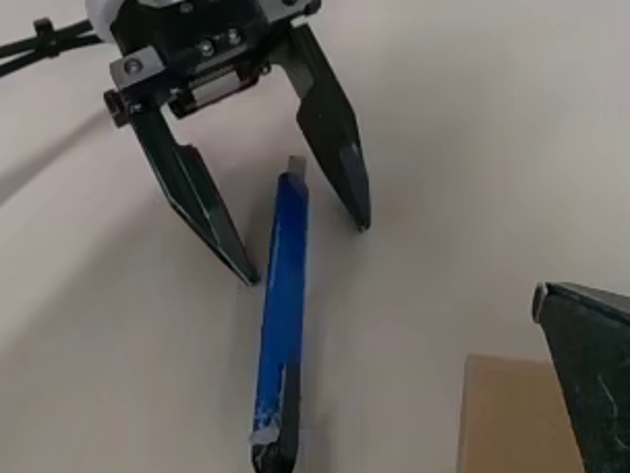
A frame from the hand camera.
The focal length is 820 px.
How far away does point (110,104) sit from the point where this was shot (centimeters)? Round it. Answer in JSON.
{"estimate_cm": 27}

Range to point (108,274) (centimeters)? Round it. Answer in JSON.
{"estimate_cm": 30}

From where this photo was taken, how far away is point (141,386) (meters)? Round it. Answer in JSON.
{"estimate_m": 0.27}

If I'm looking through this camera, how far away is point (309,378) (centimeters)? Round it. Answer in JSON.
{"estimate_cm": 26}

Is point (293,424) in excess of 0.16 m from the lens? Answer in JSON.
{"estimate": true}

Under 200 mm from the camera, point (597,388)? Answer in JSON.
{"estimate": true}

